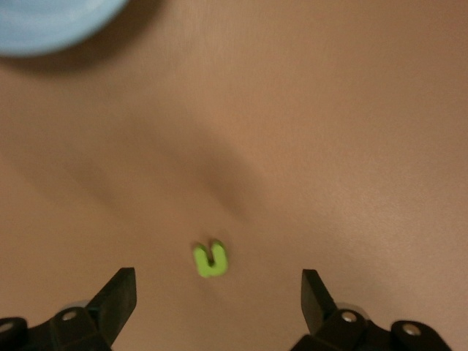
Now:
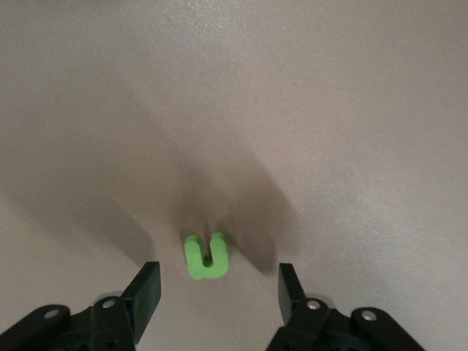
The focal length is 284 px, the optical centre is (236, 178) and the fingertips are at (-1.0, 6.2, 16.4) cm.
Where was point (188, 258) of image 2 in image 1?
[196, 261]
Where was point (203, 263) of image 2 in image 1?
[208, 264]
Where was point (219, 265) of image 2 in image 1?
[220, 264]
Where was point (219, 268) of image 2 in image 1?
[221, 267]
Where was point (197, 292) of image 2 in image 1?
[205, 286]
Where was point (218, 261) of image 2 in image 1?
[219, 262]
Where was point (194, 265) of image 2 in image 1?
[200, 265]
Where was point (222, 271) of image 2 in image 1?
[224, 269]
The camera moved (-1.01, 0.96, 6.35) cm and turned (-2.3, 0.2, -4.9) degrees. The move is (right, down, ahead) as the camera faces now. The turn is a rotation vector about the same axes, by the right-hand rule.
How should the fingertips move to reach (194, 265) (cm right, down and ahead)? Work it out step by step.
In image 1: (200, 265)
Lens distortion: small, but the parallax is too slight for a reliable depth
Estimated depth: about 15.5 cm
Right of the camera = (x - centre x) * depth / focal length = (194 - 236) * 15.5 / 284 = -2.3 cm
Down from the camera = (y - centre y) * depth / focal length = (265 - 178) * 15.5 / 284 = 4.7 cm
From the fingertips = (right, down, depth) - fingertips = (-2.3, 4.7, 15.5) - (-1.0, 6.2, 16.4) = (-1.3, -1.5, -0.9) cm
If I closed now, would that point be between the fingertips? maybe
